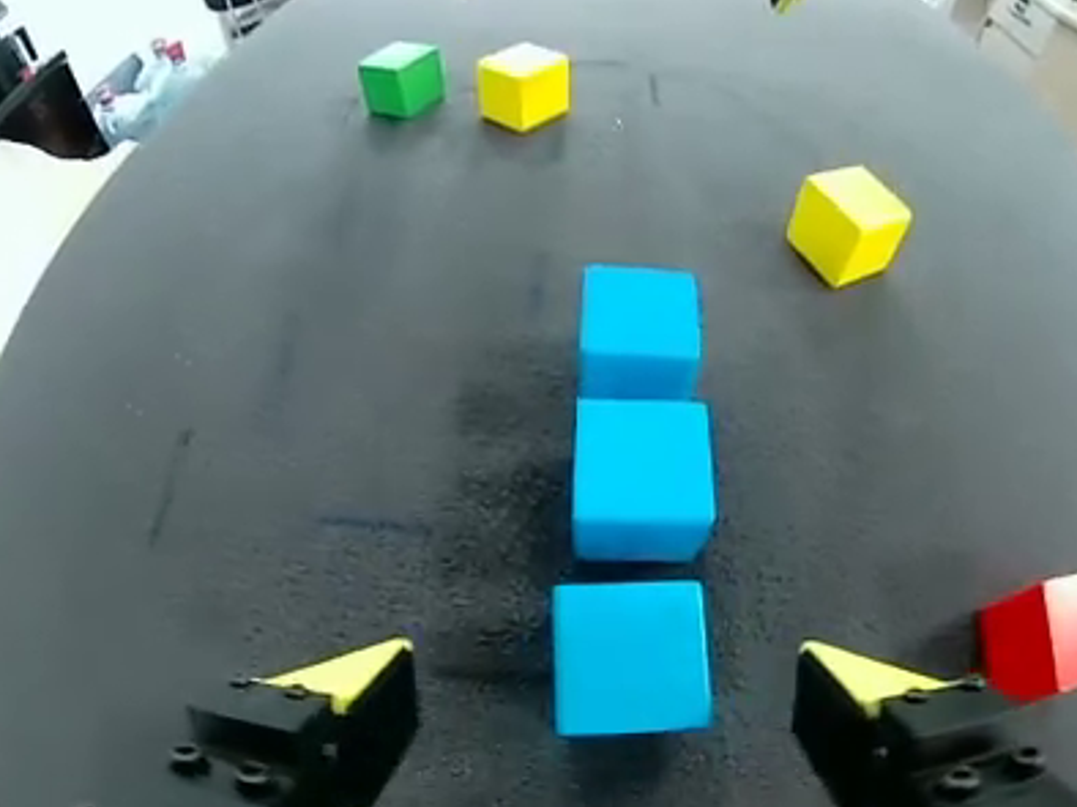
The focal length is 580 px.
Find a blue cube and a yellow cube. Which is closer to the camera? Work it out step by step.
Blue cube: pixel (627, 644), depth ≈ 10.7 cm
Yellow cube: pixel (846, 222), depth ≈ 17.4 cm
Compare the depths: 10.7 < 17.4
Answer: blue cube
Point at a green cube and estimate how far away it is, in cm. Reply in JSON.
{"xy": [403, 72], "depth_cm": 22.1}
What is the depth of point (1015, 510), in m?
0.155
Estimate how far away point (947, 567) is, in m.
0.146
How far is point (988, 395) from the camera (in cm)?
17.6
